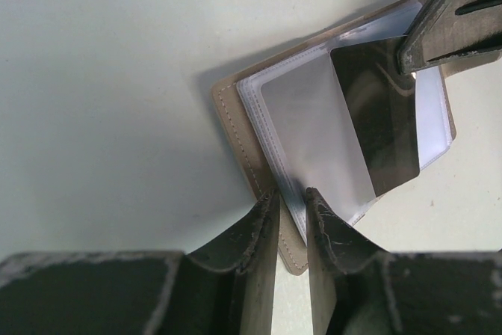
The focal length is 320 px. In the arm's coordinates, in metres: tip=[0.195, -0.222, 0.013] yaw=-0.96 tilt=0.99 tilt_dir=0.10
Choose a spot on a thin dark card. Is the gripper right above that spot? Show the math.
Thin dark card: pixel (379, 91)
Spot straight below the gripper: (289, 194)
Gap right in the image ~ 0.053 m
Gap up in the image ~ 0.052 m
Image right, in the arm's axes = (cos(yaw), sin(yaw)) = (cos(-0.96), sin(-0.96)) = (0.574, -0.819)
Image up, in the arm's axes = (-sin(yaw), cos(yaw)) = (0.819, 0.574)
Move = gap right * image right + gap up * image up = 0.053 * (0.574, -0.819) + 0.052 * (0.819, 0.574) = (0.073, -0.014) m
New position = tip + move = (0.195, -0.222) + (0.073, -0.014) = (0.268, -0.236) m
Distance to move = sqrt(0.073**2 + (-0.014)**2) = 0.074 m
Lined up (within 0.02 m)? 0.074 >= 0.02, so no
